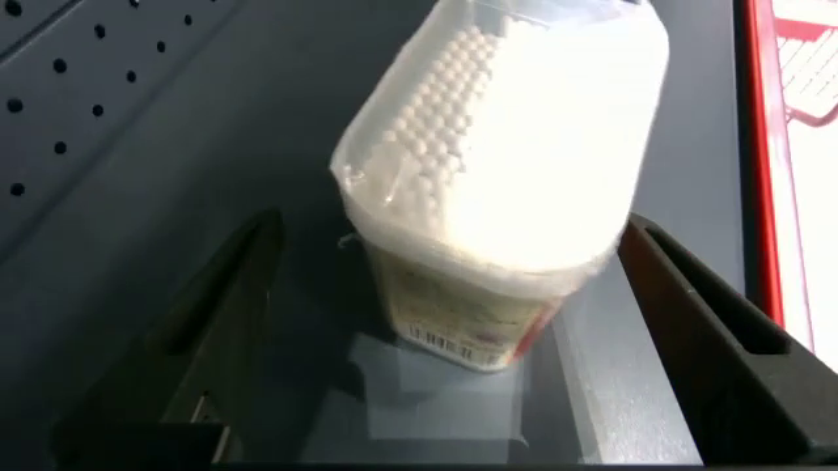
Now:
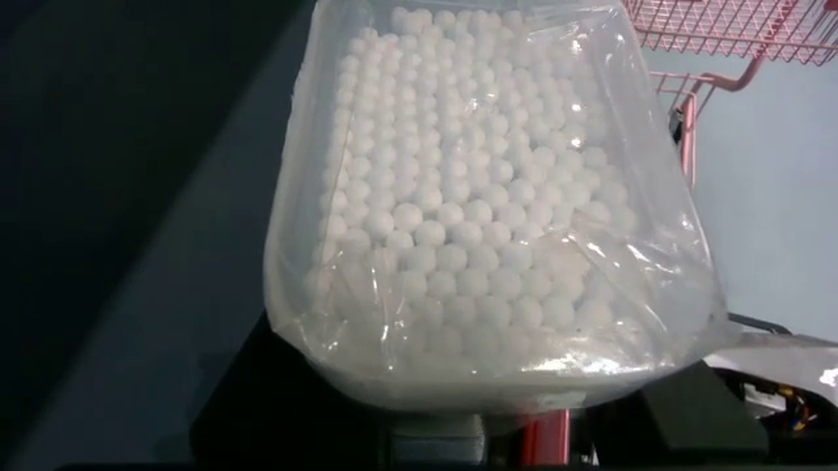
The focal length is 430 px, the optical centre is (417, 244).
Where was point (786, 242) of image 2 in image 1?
out of view
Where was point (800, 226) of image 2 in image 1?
out of view
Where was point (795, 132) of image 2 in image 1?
out of view
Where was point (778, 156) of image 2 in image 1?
out of view
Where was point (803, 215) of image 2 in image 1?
out of view
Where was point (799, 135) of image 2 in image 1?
out of view
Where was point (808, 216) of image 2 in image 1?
out of view
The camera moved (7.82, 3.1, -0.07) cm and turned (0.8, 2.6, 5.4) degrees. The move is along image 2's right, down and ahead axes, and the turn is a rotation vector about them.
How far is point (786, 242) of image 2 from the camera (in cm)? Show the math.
Match in image 1: out of view, so can't triangulate
Depth ≈ 115.2 cm
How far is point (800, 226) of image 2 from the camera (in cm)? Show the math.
Match in image 1: out of view, so can't triangulate
Depth ≈ 117.8 cm
